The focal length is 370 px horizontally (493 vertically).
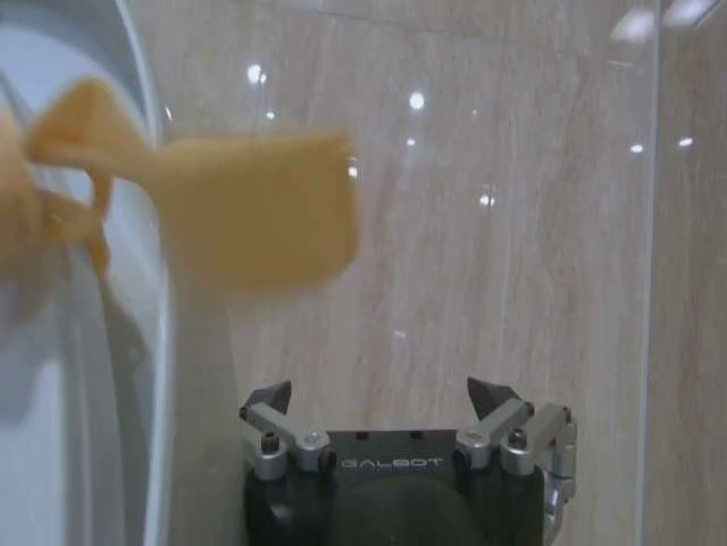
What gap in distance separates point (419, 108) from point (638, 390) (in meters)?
0.398

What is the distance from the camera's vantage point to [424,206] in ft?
1.587

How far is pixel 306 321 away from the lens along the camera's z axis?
0.465 meters

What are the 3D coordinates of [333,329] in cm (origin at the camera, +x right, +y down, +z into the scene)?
(-4.5, 5.0, 46.7)

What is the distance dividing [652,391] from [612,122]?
10.70 inches

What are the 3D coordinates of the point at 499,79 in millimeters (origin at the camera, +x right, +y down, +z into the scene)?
(177, -202, 497)

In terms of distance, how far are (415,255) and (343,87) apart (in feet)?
0.643

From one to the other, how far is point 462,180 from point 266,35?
0.999 ft

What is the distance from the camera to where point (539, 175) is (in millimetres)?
488

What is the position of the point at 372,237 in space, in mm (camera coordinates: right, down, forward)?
(4, -39, 478)

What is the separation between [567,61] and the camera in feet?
1.640

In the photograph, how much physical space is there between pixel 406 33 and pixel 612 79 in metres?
0.287

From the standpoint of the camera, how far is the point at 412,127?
0.491 meters

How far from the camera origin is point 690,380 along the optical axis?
0.449 meters

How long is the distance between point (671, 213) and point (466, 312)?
0.287 m

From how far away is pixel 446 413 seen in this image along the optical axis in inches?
18.12

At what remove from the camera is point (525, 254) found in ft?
1.574

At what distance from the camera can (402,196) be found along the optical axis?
0.484 m
